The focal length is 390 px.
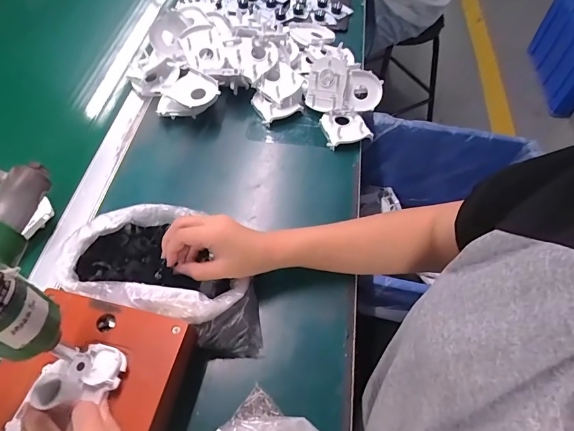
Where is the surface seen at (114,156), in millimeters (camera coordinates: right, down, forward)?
(-252, -87, 568)

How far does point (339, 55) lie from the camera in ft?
2.262

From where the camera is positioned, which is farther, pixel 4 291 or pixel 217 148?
pixel 217 148

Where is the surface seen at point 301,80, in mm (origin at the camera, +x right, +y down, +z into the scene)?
(23, -219, 632)

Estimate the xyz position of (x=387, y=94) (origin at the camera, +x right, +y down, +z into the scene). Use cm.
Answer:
(38.2, -46.0, 147.7)

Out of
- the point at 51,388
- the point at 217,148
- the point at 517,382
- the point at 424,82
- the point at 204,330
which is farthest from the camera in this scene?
the point at 424,82

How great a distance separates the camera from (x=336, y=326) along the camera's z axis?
0.448 m

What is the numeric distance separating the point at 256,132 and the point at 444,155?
475mm

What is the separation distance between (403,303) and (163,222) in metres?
0.411

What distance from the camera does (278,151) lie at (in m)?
0.584

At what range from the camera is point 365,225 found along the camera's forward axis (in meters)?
0.453

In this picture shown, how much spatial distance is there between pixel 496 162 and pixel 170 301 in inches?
29.35

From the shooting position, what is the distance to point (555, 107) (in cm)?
138.3

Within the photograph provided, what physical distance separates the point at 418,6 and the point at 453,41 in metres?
0.258

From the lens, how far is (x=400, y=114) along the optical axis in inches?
53.54

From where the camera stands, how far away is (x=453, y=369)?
0.286m

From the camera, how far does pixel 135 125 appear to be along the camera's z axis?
1.993 feet

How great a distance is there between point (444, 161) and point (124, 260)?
2.336 feet

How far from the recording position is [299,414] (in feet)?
1.294

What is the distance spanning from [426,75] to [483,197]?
134.3 centimetres

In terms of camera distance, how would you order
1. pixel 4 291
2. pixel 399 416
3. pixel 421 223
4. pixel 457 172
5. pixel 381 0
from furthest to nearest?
pixel 381 0 > pixel 457 172 > pixel 421 223 > pixel 399 416 > pixel 4 291

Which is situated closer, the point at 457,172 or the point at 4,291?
the point at 4,291

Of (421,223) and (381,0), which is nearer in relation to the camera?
(421,223)
